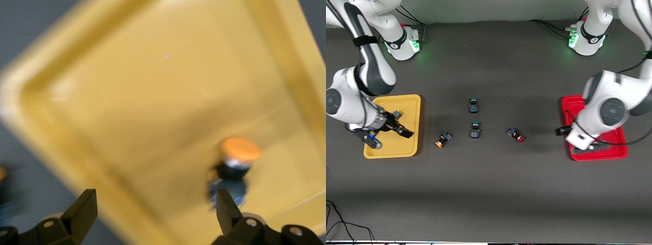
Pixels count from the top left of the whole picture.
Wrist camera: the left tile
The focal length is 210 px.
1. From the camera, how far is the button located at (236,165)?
0.202 m.
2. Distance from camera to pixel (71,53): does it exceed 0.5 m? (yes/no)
No.
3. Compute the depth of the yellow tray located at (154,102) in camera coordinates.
0.216 m.
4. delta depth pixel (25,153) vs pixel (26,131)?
0.047 m.
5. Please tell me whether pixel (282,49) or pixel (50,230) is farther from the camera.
Pixel (282,49).
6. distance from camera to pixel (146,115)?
0.221 m.
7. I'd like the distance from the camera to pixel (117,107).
0.219 m.
